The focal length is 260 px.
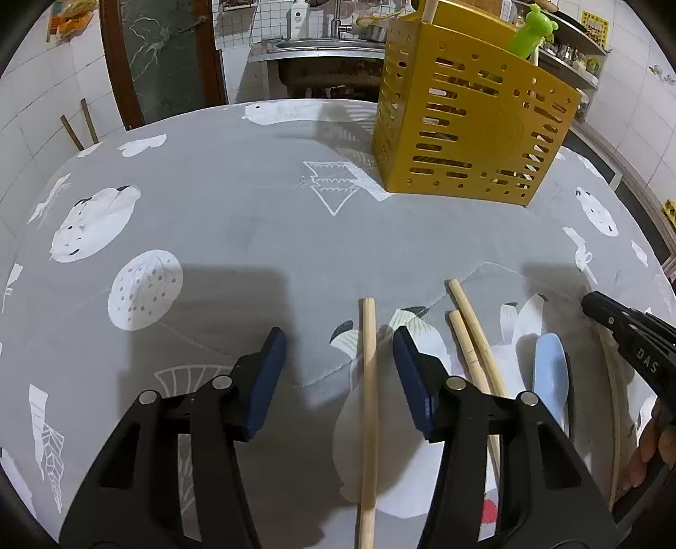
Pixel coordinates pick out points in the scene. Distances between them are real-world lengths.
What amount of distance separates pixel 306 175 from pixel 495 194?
0.527ft

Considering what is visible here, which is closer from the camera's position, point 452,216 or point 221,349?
point 221,349

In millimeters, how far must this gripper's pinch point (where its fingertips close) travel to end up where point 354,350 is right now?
14

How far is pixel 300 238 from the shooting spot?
0.509 ft

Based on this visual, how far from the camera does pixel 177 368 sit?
0.106m

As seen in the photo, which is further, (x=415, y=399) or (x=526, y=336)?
(x=526, y=336)

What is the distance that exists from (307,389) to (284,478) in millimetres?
44

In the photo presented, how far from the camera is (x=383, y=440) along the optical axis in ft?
0.315

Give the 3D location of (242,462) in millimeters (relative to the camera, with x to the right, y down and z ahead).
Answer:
(-42, 84, 85)

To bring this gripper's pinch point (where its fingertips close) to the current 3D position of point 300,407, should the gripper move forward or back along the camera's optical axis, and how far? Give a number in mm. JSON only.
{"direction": "back", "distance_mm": 27}

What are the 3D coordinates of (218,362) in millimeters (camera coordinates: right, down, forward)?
(-58, 45, 111)

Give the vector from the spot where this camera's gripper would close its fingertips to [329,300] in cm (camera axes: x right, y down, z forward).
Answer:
(-0.4, -1.9, 0.4)

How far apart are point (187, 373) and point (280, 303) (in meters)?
0.062

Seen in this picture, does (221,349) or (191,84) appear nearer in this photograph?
(221,349)

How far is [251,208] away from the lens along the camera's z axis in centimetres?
16.7

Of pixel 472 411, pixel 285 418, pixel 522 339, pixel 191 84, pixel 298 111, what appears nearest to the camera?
pixel 472 411

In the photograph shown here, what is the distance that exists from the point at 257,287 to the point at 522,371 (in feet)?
0.516

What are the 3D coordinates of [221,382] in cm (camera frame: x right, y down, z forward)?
(-3.8, 3.7, 7.4)

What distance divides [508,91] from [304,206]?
164 millimetres

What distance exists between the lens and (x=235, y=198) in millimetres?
173

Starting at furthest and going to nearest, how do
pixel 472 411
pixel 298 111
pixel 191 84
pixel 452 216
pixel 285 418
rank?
1. pixel 191 84
2. pixel 298 111
3. pixel 452 216
4. pixel 285 418
5. pixel 472 411

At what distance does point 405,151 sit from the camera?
16.1 centimetres

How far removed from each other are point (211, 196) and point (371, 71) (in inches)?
35.81

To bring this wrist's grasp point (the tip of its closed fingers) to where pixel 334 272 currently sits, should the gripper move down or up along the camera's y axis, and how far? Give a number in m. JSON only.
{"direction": "up", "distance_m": 0.033}

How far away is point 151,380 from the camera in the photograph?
0.100 metres

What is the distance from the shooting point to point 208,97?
104.5cm

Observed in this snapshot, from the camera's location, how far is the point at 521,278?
0.490 feet
